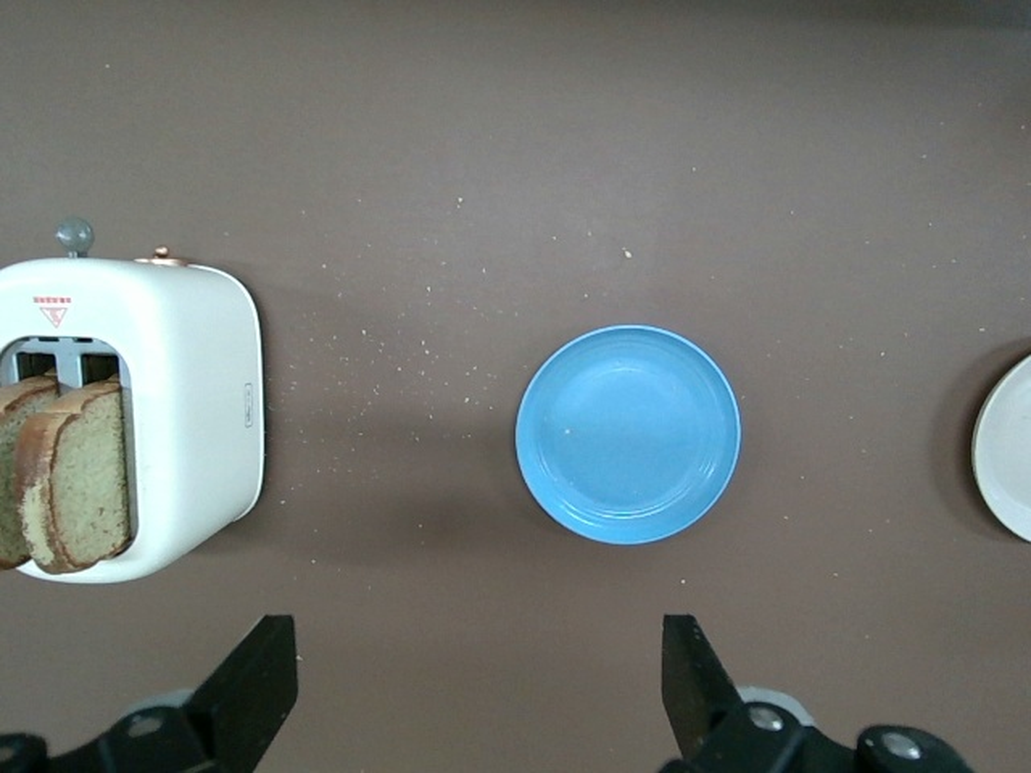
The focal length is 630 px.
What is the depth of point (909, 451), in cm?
57.7
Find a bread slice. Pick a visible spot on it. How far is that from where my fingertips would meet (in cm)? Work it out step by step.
Where the fingertips would meet: pixel (481, 629), depth ≈ 16.4 cm
Bread slice: pixel (70, 454), depth ≈ 35.8 cm
Forward = object depth - fingertip depth = 35.8 - 16.4 = 19.4 cm
Right of the fingertips ≈ -25.0 cm
Down from the fingertips ≈ -2.7 cm
Total distance = √(forward² + right² + down²) = √(19.4² + (-25.0)² + (-2.7)²) = 31.8 cm
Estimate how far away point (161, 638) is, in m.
0.60
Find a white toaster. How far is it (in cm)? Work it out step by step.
Location: (166, 322)
Edges: (125, 262), (140, 575)
Span in the image = √((140 - 125)² + (575 - 262)²) = 313 px
Actual span ≈ 21.3 cm
Depth = focal length × actual span / span in the image = 630 × 21.3 / 313 = 42.9 cm
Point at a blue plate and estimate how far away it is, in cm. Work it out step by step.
Location: (629, 425)
Edges: (516, 434), (740, 434)
Span in the image = 740 - 516 = 224 px
Actual span ≈ 19.9 cm
Depth = focal length × actual span / span in the image = 630 × 19.9 / 224 = 56.0 cm
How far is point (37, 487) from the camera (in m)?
0.34
